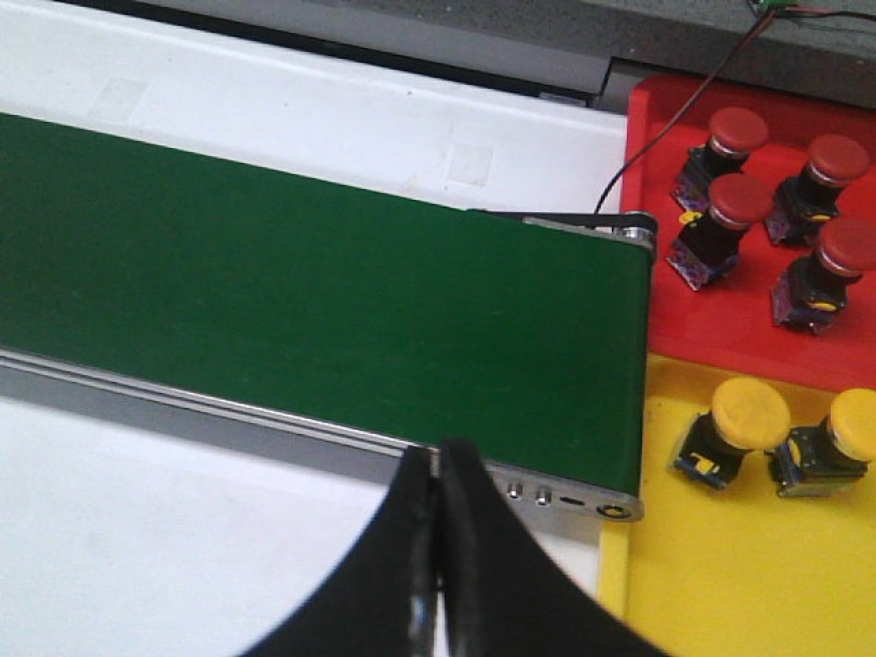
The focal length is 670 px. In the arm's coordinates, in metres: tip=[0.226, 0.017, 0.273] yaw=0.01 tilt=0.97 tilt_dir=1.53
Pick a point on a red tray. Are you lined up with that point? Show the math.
Red tray: at (719, 325)
Where the gripper would land if lowered vertically: below the picture
Offset right in the picture: about 0.197 m
Offset up in the picture: about 0.207 m
Picture right, in the arm's axes = (cos(yaw), sin(yaw)) = (cos(0.01), sin(0.01)) = (1.000, 0.010)
Picture up, in the arm's axes = (-sin(yaw), cos(yaw)) = (-0.010, 1.000)
Move = offset right * picture right + offset up * picture up = 0.197 * (1.000, 0.010) + 0.207 * (-0.010, 1.000) = (0.195, 0.209) m
Goal = tip + move = (0.226, 0.017) + (0.195, 0.209) = (0.421, 0.226) m
Distance to move = sqrt(0.195^2 + 0.209^2) = 0.286 m
Lined up (within 0.02 m)? 0.286 >= 0.02, so no
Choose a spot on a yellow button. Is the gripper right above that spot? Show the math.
Yellow button: at (753, 416)
Where the gripper would land if lowered vertically: below the picture
Offset right in the picture: about 0.160 m
Offset up in the picture: about 0.104 m
Picture right, in the arm's axes = (cos(yaw), sin(yaw)) = (cos(0.01), sin(0.01)) = (1.000, 0.010)
Picture up, in the arm's axes = (-sin(yaw), cos(yaw)) = (-0.010, 1.000)
Move = offset right * picture right + offset up * picture up = 0.160 * (1.000, 0.010) + 0.104 * (-0.010, 1.000) = (0.159, 0.106) m
Goal = tip + move = (0.226, 0.017) + (0.159, 0.106) = (0.385, 0.123) m
Distance to move = sqrt(0.159^2 + 0.106^2) = 0.191 m
Lined up (within 0.02 m)? 0.191 >= 0.02, so no
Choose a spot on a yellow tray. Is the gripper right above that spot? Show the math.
Yellow tray: at (741, 571)
Where the gripper would land if lowered vertically: below the picture
Offset right in the picture: about 0.173 m
Offset up in the picture: about 0.053 m
Picture right, in the arm's axes = (cos(yaw), sin(yaw)) = (cos(0.01), sin(0.01)) = (1.000, 0.010)
Picture up, in the arm's axes = (-sin(yaw), cos(yaw)) = (-0.010, 1.000)
Move = offset right * picture right + offset up * picture up = 0.173 * (1.000, 0.010) + 0.053 * (-0.010, 1.000) = (0.172, 0.055) m
Goal = tip + move = (0.226, 0.017) + (0.172, 0.055) = (0.398, 0.072) m
Distance to move = sqrt(0.172^2 + 0.055^2) = 0.181 m
Lined up (within 0.02 m)? 0.181 >= 0.02, so no
